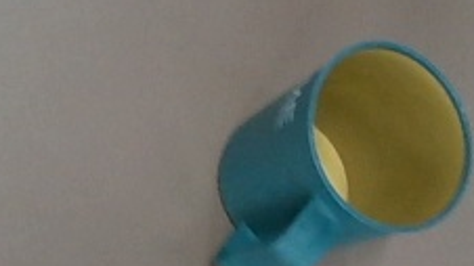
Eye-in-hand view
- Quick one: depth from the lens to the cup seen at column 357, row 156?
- 400 millimetres
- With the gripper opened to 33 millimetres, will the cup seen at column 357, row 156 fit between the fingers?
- No
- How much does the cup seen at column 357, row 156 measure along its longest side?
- 120 millimetres
